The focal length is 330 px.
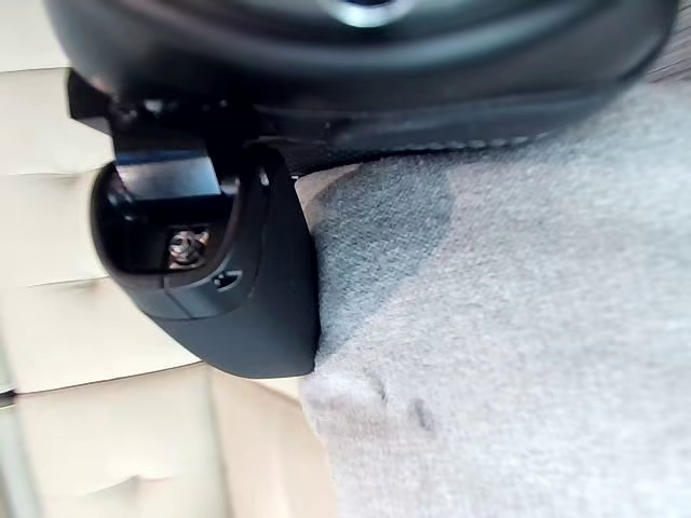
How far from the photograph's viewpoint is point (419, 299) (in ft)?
0.210

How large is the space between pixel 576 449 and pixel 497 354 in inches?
0.68

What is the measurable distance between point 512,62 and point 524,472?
0.192 ft

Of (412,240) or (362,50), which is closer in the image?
(362,50)

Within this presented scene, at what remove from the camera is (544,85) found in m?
0.042

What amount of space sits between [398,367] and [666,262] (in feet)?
0.150

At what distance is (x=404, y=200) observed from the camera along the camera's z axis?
71 mm

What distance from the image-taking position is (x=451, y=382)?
5.8 centimetres

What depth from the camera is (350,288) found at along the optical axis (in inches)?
3.01

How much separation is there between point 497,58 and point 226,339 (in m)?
0.061

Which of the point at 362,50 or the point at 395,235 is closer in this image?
the point at 362,50

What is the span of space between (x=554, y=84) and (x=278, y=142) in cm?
4.0

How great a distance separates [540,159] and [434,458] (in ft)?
0.183

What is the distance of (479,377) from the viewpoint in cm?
5.6

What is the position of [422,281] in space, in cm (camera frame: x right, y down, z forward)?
(1.4, 0.3, 6.5)

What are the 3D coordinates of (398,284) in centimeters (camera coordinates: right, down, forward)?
(1.0, 0.4, 6.7)

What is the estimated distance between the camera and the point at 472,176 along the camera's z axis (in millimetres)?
63

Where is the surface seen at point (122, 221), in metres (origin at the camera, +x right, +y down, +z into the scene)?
(-0.035, -0.006, 0.049)

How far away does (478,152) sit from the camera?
0.208 ft

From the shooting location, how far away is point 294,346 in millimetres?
73

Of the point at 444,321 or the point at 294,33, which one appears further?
the point at 444,321
